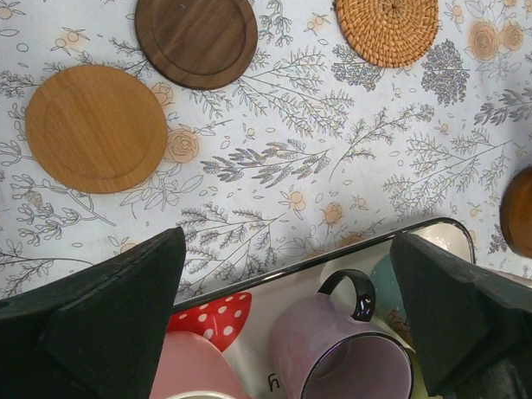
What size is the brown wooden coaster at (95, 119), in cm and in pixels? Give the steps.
Actual size ≈ 8.8 cm
Edge pixels: (96, 66), (96, 192)
Size in pixels = 192 - 66 = 126 px
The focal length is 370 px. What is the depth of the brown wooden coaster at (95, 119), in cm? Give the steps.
Distance from the camera = focal length · actual size / size in pixels = 370 · 8.8 / 126 = 25.8 cm
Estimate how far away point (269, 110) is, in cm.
30.8
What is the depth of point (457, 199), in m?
0.38
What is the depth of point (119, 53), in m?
0.27
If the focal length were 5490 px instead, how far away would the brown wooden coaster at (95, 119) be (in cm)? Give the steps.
Distance from the camera = focal length · actual size / size in pixels = 5490 · 8.8 / 126 = 383.4 cm
